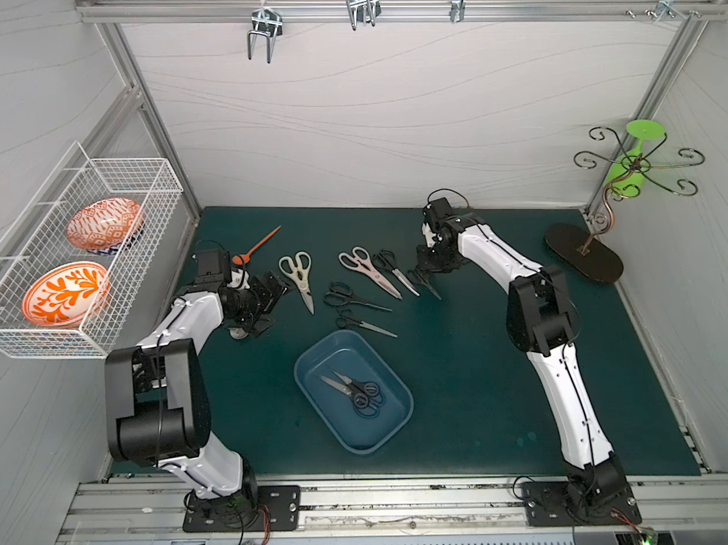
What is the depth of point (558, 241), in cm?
113.5
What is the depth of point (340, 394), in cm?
88.5
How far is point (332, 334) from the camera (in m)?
0.908
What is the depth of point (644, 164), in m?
0.878
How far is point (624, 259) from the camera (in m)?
1.097
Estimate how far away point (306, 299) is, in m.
1.036
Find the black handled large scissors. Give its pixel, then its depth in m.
(359, 392), 0.873 m
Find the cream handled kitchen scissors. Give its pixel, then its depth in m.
(298, 267), 1.094 m
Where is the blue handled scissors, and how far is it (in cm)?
(374, 406), 86.1 cm
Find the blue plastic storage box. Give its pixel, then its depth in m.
(346, 352), 0.942 m
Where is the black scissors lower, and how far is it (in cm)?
(346, 318), 100.4 cm
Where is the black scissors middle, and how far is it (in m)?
(339, 295), 1.046 m
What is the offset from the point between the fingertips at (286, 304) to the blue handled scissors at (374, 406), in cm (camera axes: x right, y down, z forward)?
19.7, 20.2, -6.7
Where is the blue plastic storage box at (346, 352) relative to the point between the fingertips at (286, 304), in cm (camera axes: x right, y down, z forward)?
13.2, 11.1, 1.4
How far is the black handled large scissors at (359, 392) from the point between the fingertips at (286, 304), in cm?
25.0
